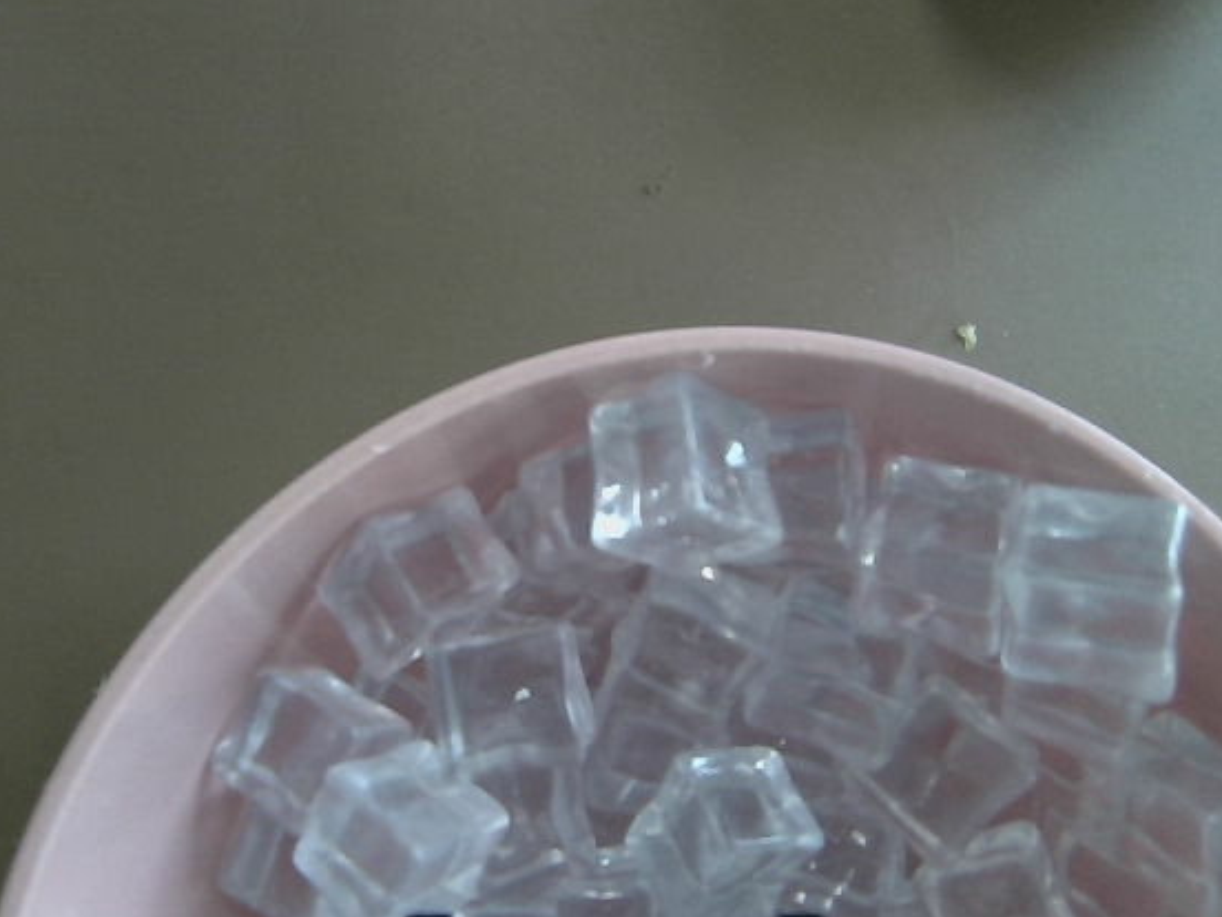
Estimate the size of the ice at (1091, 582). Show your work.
Actual span ≈ 2.9 cm
Opposite edges: (1082, 686), (1099, 492)
Span in the image = √((1099 − 1082)² + (686 − 492)²) = 195 px
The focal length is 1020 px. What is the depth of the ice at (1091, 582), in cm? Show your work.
Distance = focal length × actual span ÷ span in the image = 1020 × 2.9 ÷ 195 = 15.2 cm
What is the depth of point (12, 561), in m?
0.226
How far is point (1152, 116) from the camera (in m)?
0.266
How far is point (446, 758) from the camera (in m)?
0.175
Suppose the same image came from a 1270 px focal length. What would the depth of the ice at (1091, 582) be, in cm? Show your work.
Distance = focal length × actual span ÷ span in the image = 1270 × 2.9 ÷ 195 = 18.9 cm
